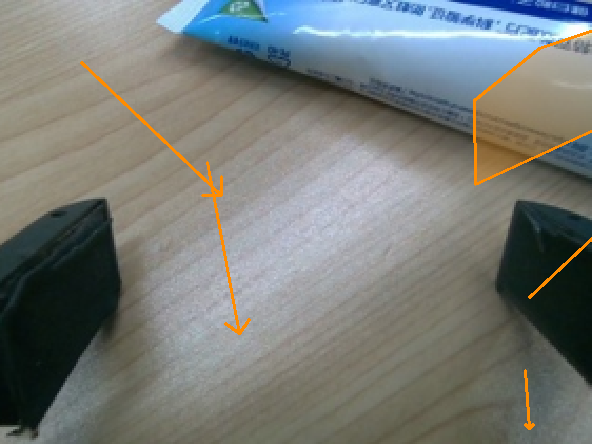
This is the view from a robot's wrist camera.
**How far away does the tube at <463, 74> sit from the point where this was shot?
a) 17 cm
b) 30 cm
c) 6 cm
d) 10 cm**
d

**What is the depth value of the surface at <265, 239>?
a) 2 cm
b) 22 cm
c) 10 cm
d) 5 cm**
c

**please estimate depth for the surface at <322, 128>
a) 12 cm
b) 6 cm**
a

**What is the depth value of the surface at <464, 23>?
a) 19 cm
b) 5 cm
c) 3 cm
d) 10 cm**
d

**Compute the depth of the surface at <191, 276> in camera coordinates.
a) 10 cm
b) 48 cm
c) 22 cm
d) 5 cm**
a

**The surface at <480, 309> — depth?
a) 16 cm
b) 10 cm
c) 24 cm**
b

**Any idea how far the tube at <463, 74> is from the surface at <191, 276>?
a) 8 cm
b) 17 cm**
a

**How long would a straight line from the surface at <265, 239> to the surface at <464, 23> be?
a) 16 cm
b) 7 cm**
b

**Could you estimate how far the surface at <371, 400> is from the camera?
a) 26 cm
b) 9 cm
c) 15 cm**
b

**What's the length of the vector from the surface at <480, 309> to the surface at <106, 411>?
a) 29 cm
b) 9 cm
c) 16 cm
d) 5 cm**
b

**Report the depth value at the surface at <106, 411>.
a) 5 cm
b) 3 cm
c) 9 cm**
c

